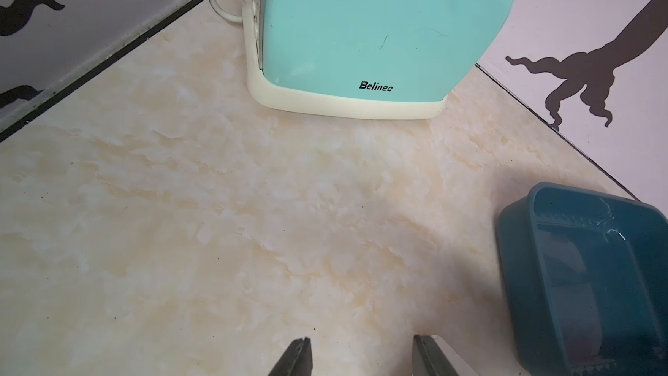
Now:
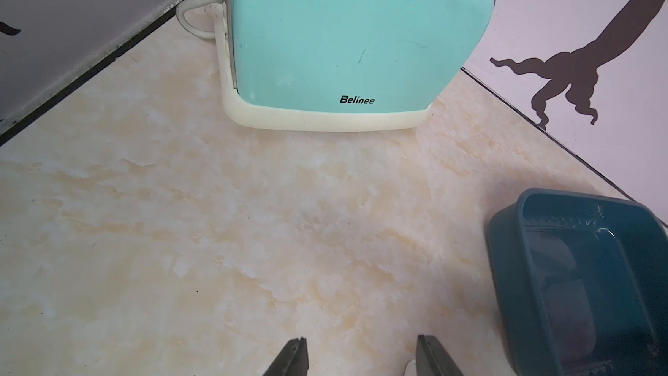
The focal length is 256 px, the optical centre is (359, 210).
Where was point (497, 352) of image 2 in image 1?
[502, 341]
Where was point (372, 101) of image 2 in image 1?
[390, 88]
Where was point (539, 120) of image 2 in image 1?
[553, 121]
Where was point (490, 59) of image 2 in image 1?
[506, 57]
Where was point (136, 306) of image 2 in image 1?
[162, 267]
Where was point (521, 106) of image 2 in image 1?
[534, 106]
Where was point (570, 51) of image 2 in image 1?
[587, 51]
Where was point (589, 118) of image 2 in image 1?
[604, 120]
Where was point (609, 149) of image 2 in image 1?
[622, 153]
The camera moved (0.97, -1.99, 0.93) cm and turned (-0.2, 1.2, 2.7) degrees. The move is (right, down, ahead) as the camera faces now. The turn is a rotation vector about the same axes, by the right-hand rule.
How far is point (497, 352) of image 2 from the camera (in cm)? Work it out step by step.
Same point in image 1: (502, 341)
Lens distortion: small, but non-square pixels can throw off triangulation
Depth by eye ≈ 32.5 cm
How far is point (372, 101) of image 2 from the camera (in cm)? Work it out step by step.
Same point in image 1: (390, 88)
Lens distortion: small, but non-square pixels can throw off triangulation
Depth by eye ≈ 29.8 cm
